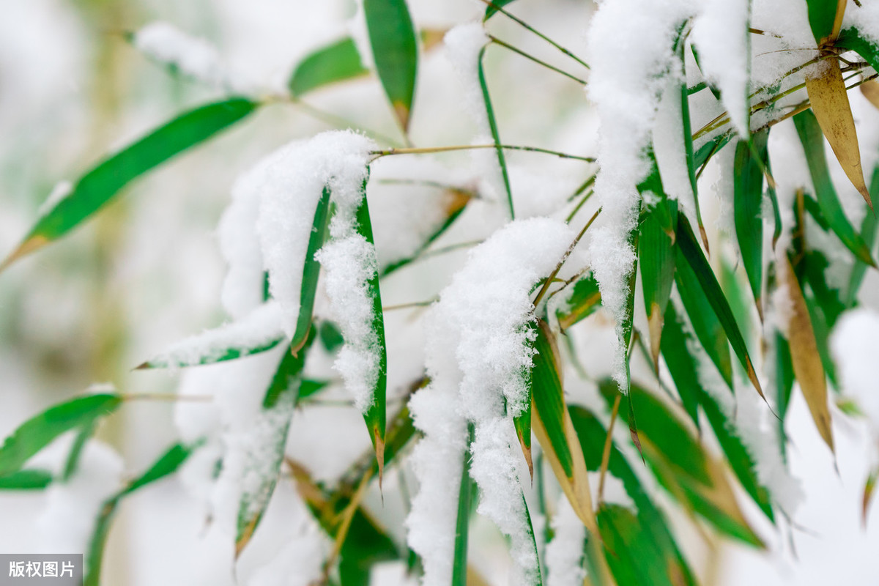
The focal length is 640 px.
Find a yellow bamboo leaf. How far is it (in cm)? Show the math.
Position in the image: (808, 357)
Edges: (785, 260), (831, 450)
Size in pixels = sqrt((831 - 785)^2 + (450 - 260)^2) = 195 px
Physical size ≈ 7.5 cm
Distance from the camera = focal length * physical size / size in pixels = 640 * 7.5 / 195 = 24.6 cm
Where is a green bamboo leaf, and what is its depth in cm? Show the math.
Position in the image: (378, 327)
Edges: (365, 183), (381, 475)
Size in pixels = sqrt((381 - 365)^2 + (475 - 183)^2) = 292 px
Physical size ≈ 8.6 cm
Distance from the camera = focal length * physical size / size in pixels = 640 * 8.6 / 292 = 18.8 cm
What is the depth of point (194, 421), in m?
0.311
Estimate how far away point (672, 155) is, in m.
0.157
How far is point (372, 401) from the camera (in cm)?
18.7
